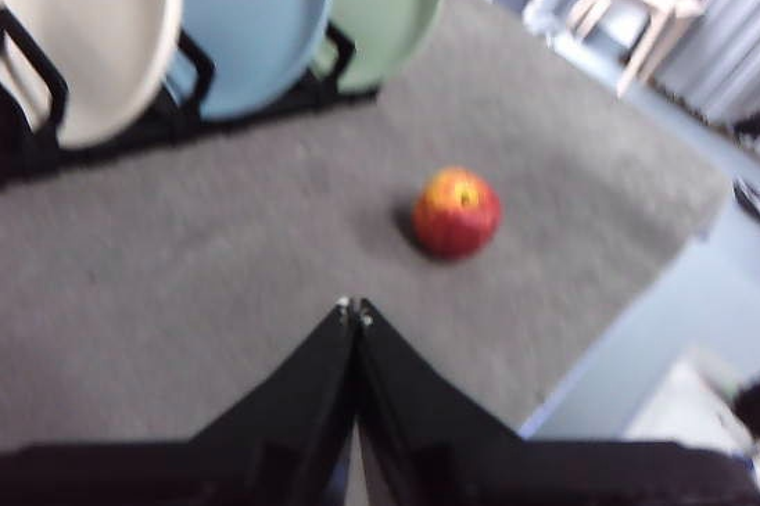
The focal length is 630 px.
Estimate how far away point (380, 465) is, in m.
0.094
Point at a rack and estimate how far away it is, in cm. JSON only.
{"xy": [3, 150], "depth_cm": 42.6}
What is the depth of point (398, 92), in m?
0.717
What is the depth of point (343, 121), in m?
0.633
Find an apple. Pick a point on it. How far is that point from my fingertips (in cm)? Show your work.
Where the fingertips would meet: at (359, 344), depth ~ 12.3 cm
Apple: at (456, 214), depth ~ 50.6 cm
Forward = object depth - fingertip depth = 50.6 - 12.3 = 38.3 cm
Right of the fingertips ~ 8.2 cm
Down from the fingertips ~ -1.3 cm
Straight-line distance = sqrt(forward**2 + right**2 + down**2) = sqrt(38.3**2 + 8.2**2 + (-1.3)**2) = 39.2 cm
